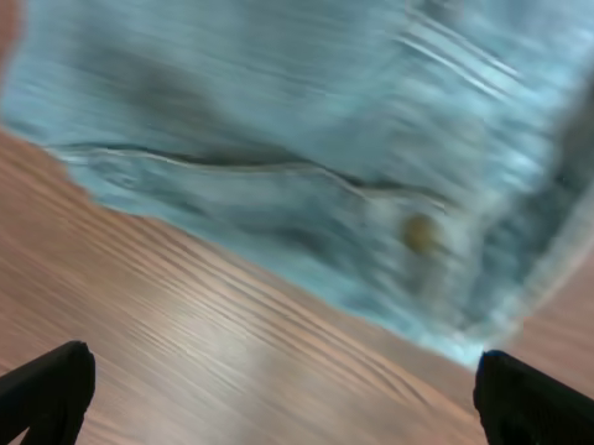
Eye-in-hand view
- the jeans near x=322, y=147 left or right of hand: right
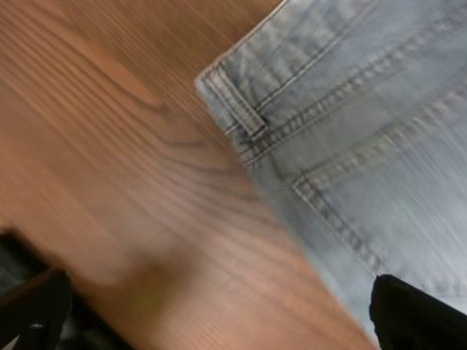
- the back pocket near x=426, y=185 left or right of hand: right
